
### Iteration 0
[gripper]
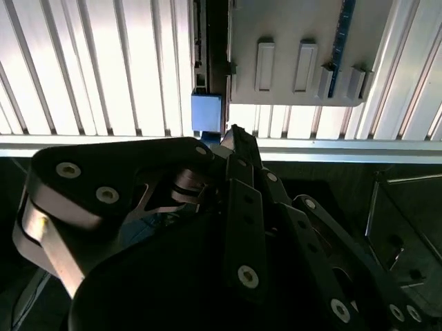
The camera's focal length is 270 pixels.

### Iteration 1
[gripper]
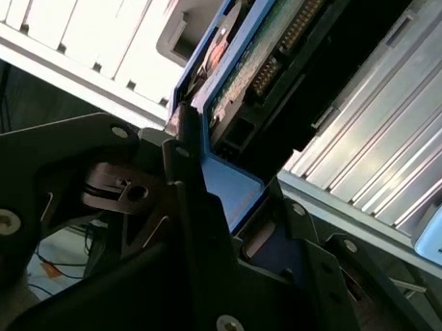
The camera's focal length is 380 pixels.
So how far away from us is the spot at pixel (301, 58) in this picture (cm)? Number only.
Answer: 12.5
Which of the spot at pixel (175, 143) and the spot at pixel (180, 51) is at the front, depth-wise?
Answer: spot at pixel (175, 143)
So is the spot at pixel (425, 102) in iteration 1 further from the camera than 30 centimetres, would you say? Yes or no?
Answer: Yes
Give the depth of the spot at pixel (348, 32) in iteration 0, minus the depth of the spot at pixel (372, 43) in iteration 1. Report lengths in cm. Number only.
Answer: 15.1
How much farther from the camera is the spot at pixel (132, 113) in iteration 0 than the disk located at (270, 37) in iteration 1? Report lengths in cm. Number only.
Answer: 22.7
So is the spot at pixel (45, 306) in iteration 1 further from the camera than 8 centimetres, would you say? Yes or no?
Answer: No
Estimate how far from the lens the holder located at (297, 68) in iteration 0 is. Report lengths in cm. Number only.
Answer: 31.2
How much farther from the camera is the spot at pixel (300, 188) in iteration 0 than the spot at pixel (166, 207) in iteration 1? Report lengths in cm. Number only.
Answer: 125.7
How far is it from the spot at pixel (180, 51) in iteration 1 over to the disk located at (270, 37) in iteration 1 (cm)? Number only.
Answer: 24.2
